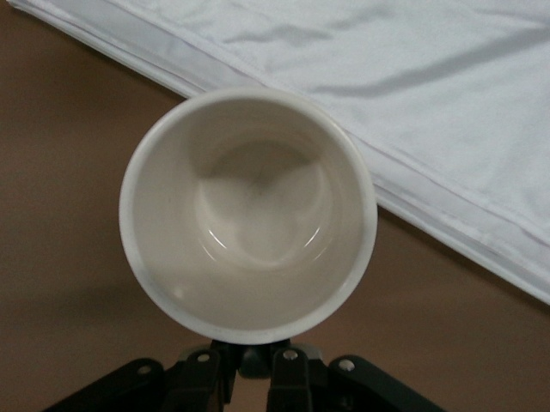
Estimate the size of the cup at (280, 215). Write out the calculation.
True size ~ 9.7 cm
Edges: (119, 215), (376, 215)
Apparent size = 376 - 119 = 257 px
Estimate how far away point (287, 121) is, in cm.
14.5
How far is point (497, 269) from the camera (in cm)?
24.4
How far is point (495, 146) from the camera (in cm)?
25.0
